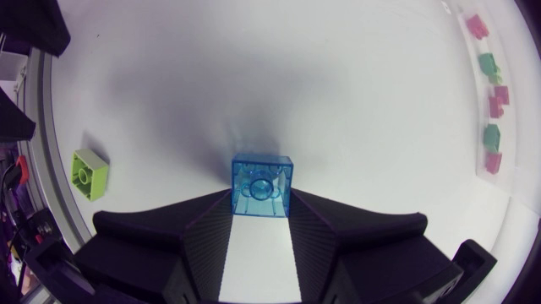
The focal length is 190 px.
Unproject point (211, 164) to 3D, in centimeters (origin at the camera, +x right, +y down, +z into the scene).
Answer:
(-3.4, 1.4, 12.3)

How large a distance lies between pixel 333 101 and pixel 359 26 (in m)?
0.068

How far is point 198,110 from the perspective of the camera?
11.9cm

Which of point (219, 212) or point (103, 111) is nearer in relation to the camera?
point (219, 212)

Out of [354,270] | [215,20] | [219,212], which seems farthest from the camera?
[215,20]

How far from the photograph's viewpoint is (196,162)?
0.401 feet

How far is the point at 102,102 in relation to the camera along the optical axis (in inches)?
4.55

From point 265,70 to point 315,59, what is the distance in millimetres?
35

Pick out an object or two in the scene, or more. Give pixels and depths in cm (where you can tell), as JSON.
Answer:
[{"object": "translucent blue brick", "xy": [263, 186], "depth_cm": 9.9}, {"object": "lime green brick", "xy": [89, 172]}]

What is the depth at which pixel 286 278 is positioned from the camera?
135 mm

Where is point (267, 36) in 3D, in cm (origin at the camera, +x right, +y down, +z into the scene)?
(0.3, -7.1, 11.5)

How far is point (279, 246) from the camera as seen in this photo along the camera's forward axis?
130 mm

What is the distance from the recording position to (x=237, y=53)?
4.56 inches

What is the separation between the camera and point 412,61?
4.64 inches

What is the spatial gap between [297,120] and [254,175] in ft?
0.153

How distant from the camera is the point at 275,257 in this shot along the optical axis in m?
0.132

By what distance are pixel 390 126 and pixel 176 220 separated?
0.485 feet
